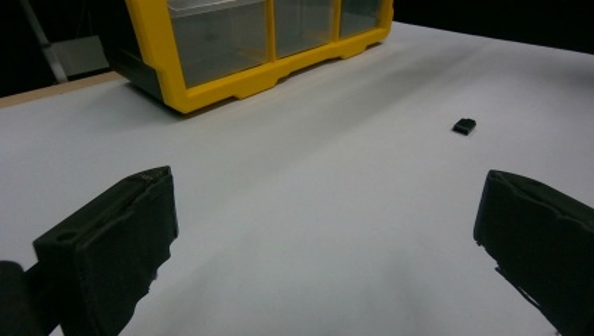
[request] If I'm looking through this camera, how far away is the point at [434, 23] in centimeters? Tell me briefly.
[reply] 71.0 cm or so.
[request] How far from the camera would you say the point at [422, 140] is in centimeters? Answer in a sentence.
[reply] It's roughly 26.9 cm from the lens.
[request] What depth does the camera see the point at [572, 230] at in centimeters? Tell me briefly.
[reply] Looks like 6.1 cm.
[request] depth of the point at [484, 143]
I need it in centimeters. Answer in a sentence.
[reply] That's 26.5 cm.
